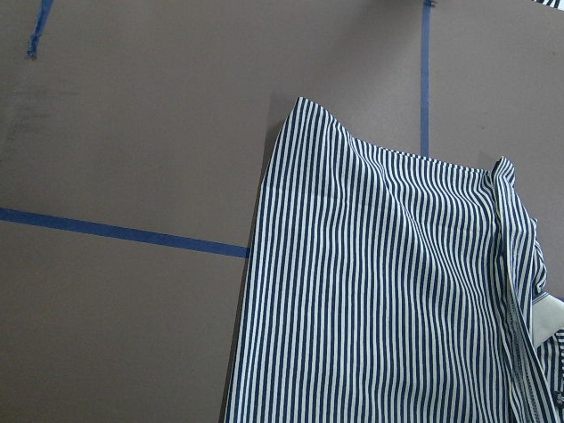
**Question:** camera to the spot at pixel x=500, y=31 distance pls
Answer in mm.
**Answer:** ~520 mm.

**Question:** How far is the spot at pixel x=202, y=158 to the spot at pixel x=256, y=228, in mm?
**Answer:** ~83 mm.

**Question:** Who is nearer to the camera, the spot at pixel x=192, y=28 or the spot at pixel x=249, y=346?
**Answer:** The spot at pixel x=249, y=346.

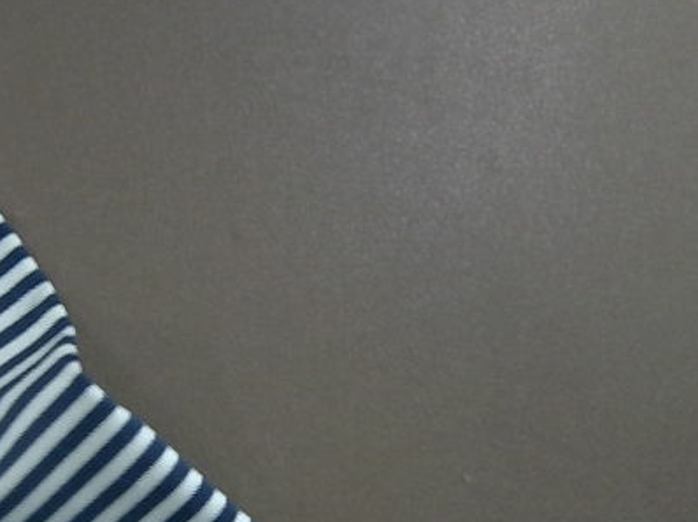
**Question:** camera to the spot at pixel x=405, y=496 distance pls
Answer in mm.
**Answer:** ~161 mm.

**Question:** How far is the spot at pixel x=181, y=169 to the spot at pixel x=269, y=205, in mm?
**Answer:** ~20 mm.

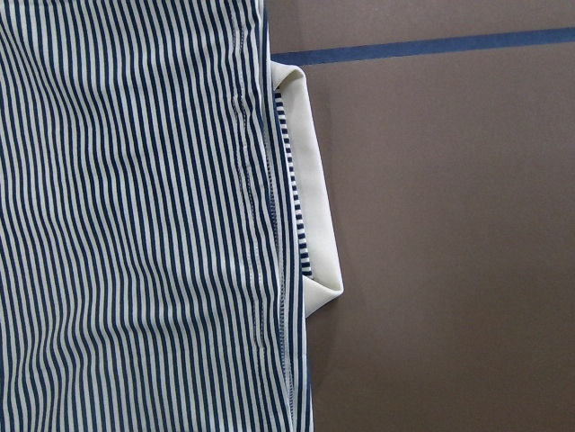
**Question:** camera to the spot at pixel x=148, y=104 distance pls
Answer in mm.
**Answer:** ~288 mm.

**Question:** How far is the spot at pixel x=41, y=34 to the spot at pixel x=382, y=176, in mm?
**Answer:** ~258 mm.

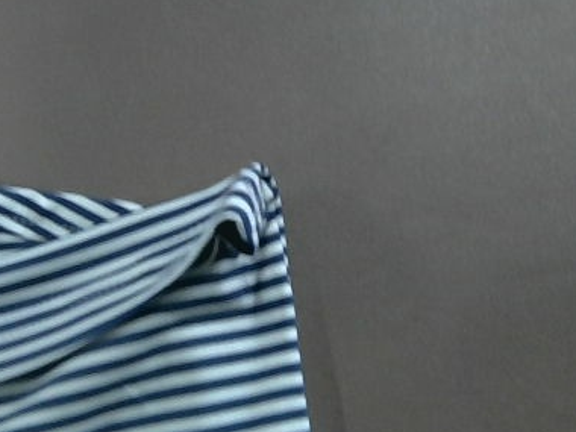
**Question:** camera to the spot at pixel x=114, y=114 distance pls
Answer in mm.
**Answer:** ~233 mm.

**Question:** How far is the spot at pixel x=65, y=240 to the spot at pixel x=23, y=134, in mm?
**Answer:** ~47 mm.

